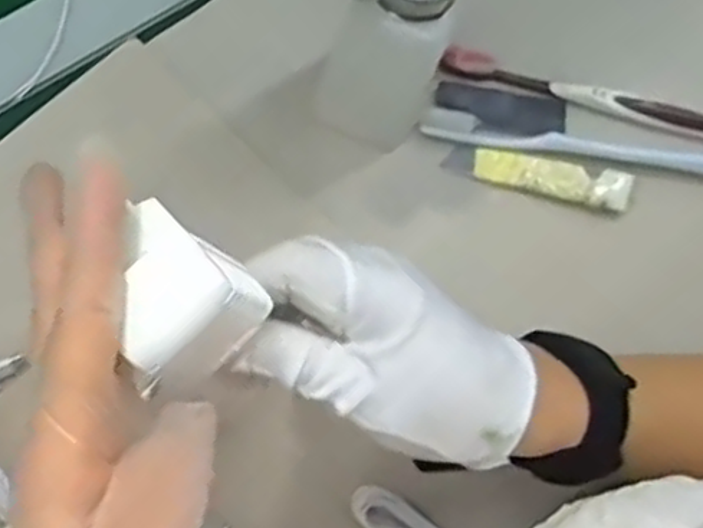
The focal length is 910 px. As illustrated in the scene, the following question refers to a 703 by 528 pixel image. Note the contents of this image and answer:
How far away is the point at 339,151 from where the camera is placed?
54.3cm

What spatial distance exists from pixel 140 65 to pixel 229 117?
0.192 feet

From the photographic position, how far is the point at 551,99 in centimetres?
55.9

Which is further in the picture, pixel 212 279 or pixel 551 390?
pixel 551 390

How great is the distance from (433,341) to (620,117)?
0.276 meters

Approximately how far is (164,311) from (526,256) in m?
0.385

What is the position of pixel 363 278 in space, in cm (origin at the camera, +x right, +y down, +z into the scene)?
(0.3, 0.5, 32.9)

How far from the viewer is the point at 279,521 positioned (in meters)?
0.469

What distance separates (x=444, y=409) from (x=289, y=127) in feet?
0.798

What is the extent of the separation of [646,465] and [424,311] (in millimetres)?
149

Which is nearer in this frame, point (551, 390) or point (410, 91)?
point (551, 390)

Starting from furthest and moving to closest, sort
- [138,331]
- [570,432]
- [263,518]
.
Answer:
1. [263,518]
2. [570,432]
3. [138,331]

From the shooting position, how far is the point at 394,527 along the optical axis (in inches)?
18.01

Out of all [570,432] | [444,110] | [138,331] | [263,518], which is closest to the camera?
[138,331]

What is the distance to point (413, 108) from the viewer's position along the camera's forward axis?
0.542 metres

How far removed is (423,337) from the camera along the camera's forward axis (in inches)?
13.37

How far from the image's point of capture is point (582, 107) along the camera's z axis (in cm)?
56.1

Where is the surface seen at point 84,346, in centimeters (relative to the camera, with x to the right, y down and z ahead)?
(-7.4, 2.3, 24.3)

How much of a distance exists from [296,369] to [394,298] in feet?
0.141

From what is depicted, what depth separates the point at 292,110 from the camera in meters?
0.533

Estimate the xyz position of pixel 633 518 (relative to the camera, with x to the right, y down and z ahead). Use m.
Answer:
(0.096, 0.090, 0.345)

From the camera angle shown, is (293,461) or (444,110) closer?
(293,461)

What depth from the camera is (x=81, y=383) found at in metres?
0.242
